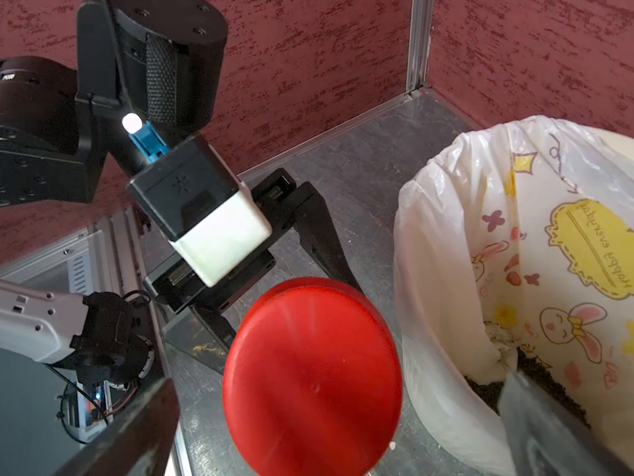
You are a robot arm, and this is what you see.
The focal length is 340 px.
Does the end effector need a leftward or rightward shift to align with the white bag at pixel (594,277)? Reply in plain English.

To bring the tool in line with the white bag at pixel (594,277), nudge it right.

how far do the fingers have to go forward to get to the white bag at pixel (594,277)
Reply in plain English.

The approach-axis offset between the TCP and the white bag at pixel (594,277) is 208 millimeters.

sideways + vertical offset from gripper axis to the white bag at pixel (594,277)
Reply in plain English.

The sideways and vertical offset from the gripper's axis to the white bag at pixel (594,277) is 249 millimeters to the right and 119 millimeters down.

